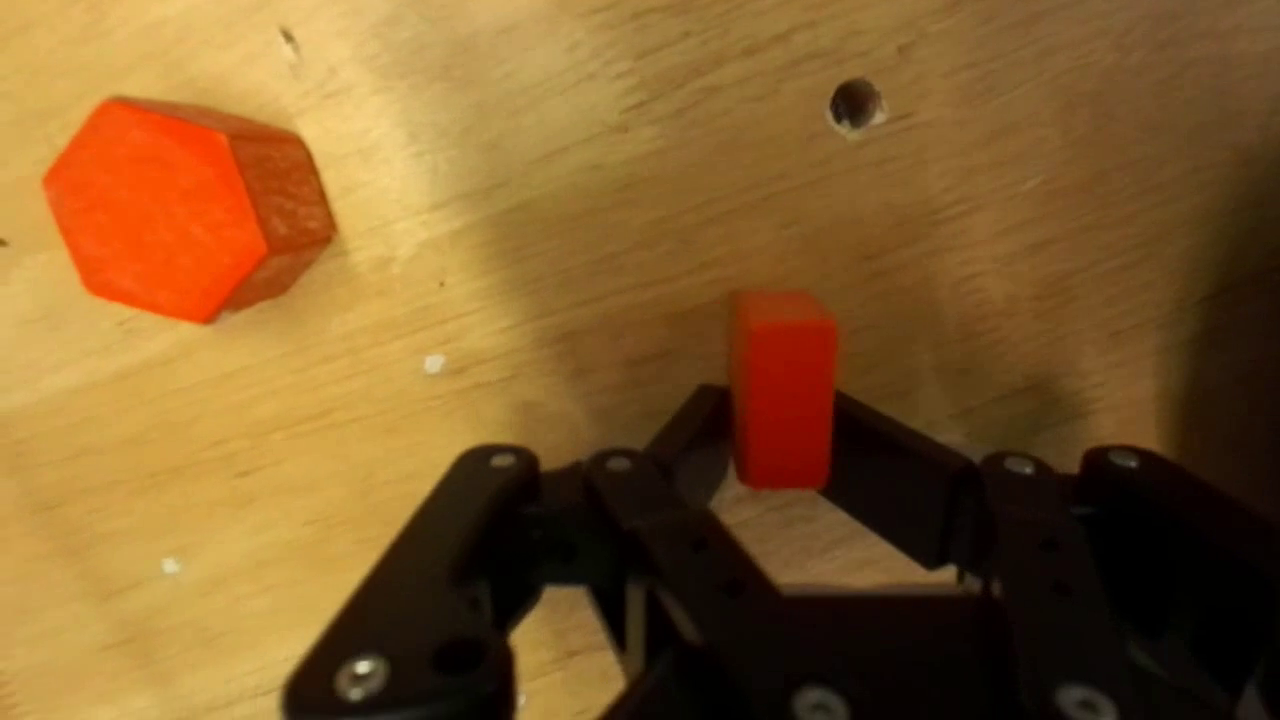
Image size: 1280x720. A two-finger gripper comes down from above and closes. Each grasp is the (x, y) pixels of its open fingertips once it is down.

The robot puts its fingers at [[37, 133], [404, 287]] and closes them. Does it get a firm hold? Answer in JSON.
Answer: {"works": true}

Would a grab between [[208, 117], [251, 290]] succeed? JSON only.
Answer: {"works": false, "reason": "too_narrow"}

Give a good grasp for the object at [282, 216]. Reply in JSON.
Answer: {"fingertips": [[185, 40], [270, 354]]}

